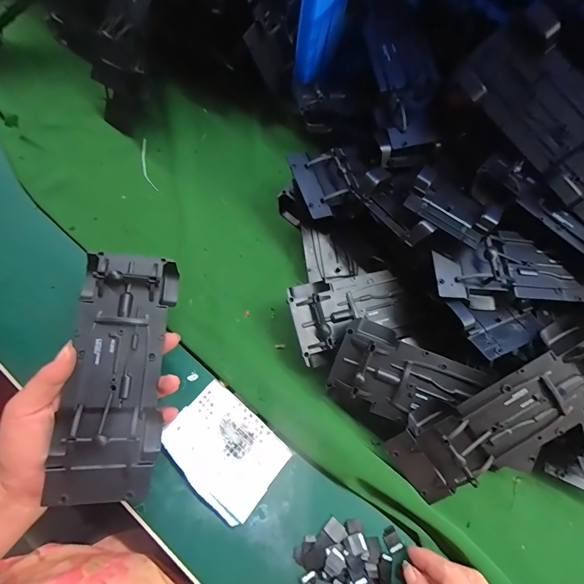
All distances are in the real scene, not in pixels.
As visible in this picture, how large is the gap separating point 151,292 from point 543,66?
402mm

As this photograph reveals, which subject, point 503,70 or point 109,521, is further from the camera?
point 109,521

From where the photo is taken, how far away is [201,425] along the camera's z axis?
1.025 feet

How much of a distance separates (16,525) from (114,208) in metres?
0.30

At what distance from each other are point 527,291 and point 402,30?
0.32 m

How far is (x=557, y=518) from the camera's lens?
0.31 metres

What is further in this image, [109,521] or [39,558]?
[109,521]

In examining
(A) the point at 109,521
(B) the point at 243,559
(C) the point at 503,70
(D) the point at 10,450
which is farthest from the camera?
(A) the point at 109,521

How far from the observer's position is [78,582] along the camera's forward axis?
0.29m

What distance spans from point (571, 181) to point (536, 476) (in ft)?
0.89

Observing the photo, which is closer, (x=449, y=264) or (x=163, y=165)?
(x=449, y=264)

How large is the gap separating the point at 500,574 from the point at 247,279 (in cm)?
34.3

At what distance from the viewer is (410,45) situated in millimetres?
379

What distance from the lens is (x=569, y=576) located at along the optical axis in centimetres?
29.6

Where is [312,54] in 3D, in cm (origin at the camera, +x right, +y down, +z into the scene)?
(2.4, -27.7, 39.7)

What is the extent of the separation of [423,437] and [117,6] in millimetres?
528

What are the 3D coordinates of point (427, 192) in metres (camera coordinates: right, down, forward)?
(0.122, -0.090, 0.309)

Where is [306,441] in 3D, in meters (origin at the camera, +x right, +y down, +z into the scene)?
(0.013, 0.133, 0.302)

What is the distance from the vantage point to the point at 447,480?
0.29 meters

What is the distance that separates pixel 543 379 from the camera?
267 mm

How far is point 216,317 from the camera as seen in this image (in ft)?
1.14

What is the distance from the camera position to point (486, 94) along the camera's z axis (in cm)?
31.9

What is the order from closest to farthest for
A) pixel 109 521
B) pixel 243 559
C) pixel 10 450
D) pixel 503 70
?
pixel 10 450 < pixel 243 559 < pixel 503 70 < pixel 109 521
